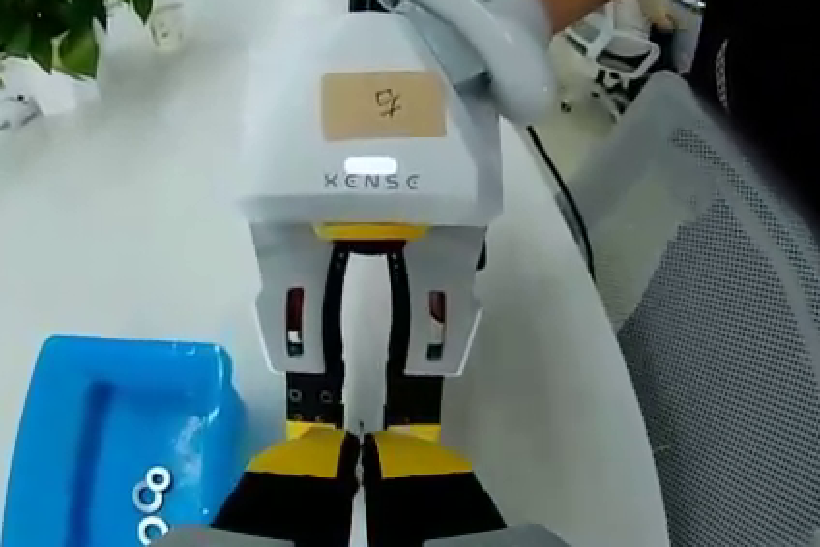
**Which half of the picture (right or left) would you mask so that the part of the blue container located at column 118, row 408 stays visible?**
right

**Which side of the blue container located at column 118, row 408 would you tap to send it away from the middle of the picture, right or left?**
right

